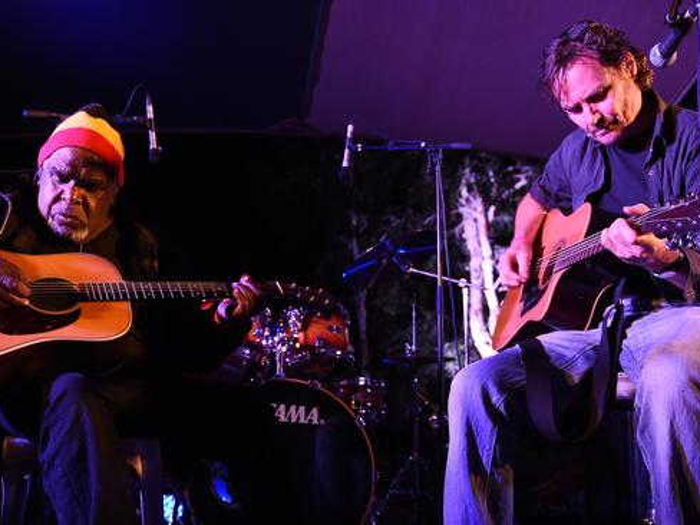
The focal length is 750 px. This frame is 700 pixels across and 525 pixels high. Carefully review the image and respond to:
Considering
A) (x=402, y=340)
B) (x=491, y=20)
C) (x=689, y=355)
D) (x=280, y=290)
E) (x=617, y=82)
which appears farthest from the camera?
(x=402, y=340)

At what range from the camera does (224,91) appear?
6158 millimetres

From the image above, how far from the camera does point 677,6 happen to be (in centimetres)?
208

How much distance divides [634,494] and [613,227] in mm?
2801

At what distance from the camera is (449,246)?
27.3 ft

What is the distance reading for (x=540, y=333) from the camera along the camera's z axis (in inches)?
127

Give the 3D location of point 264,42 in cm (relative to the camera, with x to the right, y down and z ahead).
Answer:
(-65, -168, 567)

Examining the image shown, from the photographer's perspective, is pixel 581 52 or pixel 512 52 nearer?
pixel 581 52

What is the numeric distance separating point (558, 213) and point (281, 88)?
11.5 ft

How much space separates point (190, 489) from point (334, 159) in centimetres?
488

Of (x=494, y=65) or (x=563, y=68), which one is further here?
(x=494, y=65)

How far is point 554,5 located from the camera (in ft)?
16.4

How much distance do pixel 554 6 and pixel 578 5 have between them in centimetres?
15

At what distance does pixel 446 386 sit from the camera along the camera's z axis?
7412 millimetres

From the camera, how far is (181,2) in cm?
521

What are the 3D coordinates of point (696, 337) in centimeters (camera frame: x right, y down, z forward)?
(109, 24, 242)

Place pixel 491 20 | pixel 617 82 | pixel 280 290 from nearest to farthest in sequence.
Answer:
1. pixel 617 82
2. pixel 280 290
3. pixel 491 20

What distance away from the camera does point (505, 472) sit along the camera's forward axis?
113 inches

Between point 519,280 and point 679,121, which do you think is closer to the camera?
point 679,121

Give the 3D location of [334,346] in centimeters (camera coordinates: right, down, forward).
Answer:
(-10, 53, 469)

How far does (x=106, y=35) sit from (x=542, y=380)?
4.12 metres

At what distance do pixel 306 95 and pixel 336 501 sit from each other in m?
3.60

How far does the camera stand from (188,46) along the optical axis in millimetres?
5603
